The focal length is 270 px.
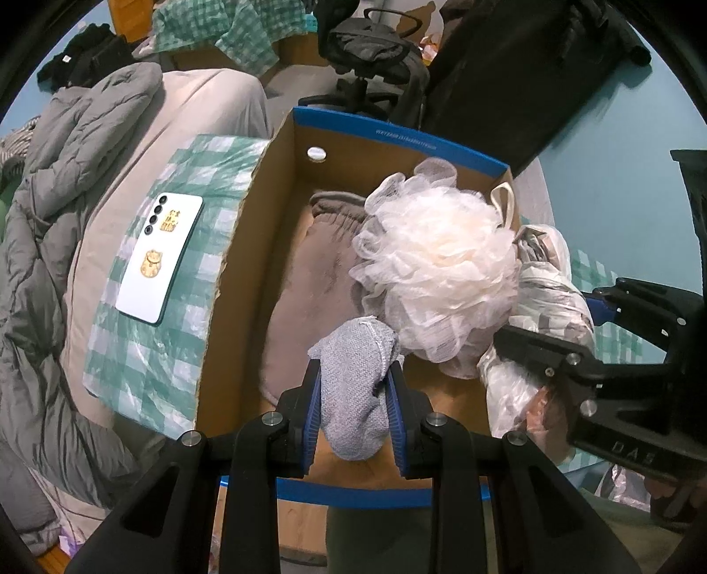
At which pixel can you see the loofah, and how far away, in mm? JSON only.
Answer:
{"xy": [437, 261], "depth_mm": 177}

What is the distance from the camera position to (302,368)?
223mm

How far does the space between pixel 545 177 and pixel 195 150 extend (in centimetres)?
113.1

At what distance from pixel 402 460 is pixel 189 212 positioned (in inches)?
12.67

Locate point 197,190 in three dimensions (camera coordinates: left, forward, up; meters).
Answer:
(0.191, 0.280, 0.133)

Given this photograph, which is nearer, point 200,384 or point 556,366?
point 556,366

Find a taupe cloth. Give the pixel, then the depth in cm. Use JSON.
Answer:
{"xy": [309, 274], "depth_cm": 23.0}

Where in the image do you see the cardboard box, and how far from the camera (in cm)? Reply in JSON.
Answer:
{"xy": [247, 265], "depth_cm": 19.7}

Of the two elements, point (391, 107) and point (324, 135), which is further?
point (391, 107)

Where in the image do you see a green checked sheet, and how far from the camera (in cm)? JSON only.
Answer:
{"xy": [146, 336], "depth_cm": 23.0}

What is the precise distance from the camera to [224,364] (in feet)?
0.564

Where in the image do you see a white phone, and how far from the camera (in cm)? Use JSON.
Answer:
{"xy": [159, 261], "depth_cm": 24.7}

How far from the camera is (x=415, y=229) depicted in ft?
0.594

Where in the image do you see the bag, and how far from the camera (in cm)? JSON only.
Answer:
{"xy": [548, 292], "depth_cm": 11.2}

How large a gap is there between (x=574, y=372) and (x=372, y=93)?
1590 mm

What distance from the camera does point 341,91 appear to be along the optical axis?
126.2 cm

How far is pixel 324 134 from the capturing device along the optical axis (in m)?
0.228

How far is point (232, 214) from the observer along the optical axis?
279 millimetres

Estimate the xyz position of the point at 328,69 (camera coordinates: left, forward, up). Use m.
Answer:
(0.157, 1.355, 1.533)

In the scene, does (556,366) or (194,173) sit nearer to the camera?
(556,366)

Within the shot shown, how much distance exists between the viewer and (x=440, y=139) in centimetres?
21.4

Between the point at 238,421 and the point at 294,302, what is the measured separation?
122mm

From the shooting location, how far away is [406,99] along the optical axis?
90.7 cm
